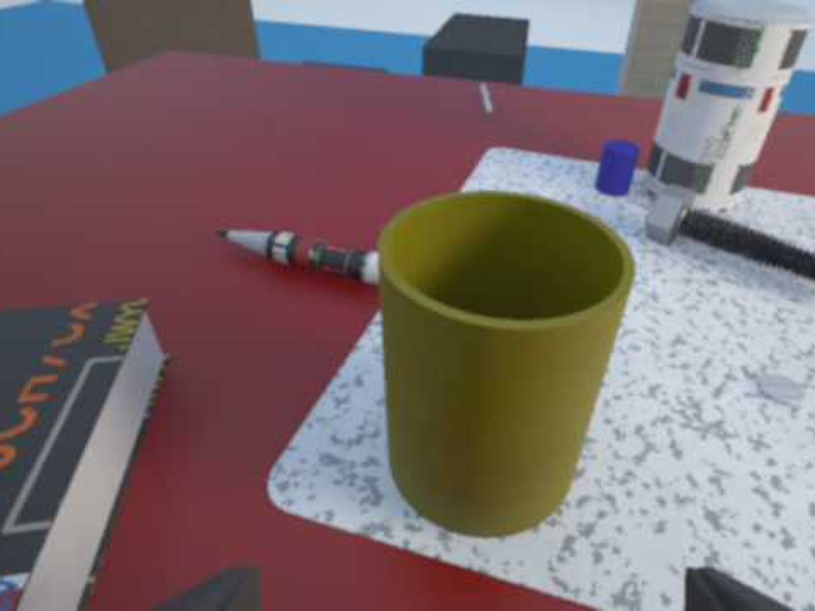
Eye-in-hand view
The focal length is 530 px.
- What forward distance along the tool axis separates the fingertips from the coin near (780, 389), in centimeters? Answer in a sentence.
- The along-axis distance from the fingertips to the coin near (780, 389) works out to 12.8 centimetres.
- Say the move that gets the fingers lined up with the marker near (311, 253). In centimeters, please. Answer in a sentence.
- The gripper is lined up with the marker near (311, 253) once it moves 8.2 centimetres to the left and 7.1 centimetres up.
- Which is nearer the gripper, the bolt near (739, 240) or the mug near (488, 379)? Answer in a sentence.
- Among the mug near (488, 379) and the bolt near (739, 240), the end effector's fingertips are closer to the mug.
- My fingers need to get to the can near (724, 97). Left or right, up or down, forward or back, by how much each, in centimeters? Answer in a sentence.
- To land the fingertips on the can near (724, 97), translate the gripper 14.8 centimetres to the right, 16.3 centimetres up and 22.0 centimetres forward.
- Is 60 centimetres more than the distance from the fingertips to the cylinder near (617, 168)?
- yes
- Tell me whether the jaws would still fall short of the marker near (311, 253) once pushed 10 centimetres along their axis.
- yes
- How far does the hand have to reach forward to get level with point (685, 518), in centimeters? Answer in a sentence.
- Along the tool axis, point (685, 518) sits beyond the tool tip by 7.6 centimetres.
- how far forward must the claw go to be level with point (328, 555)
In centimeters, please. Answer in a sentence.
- In the gripper's forward direction, the gap from the tips to point (328, 555) measures 5.8 centimetres.
